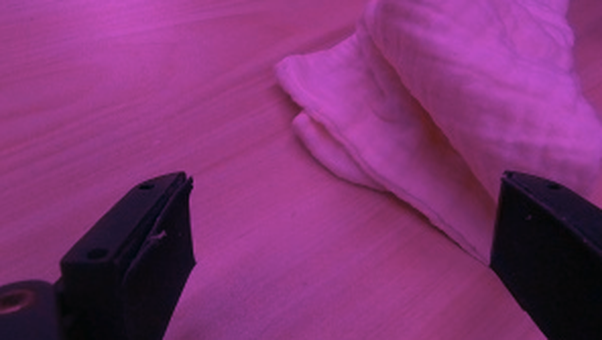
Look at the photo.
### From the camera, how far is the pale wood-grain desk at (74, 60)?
roughly 175 mm

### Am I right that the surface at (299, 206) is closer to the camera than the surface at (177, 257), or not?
nope

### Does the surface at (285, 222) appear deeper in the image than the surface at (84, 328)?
yep

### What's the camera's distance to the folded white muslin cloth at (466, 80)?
roughly 150 mm

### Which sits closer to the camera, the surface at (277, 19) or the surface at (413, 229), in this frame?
the surface at (413, 229)

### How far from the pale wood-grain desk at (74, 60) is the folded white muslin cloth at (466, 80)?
roughly 149 mm

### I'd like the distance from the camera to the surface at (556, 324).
roughly 79 mm

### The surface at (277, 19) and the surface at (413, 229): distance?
roughly 120 mm

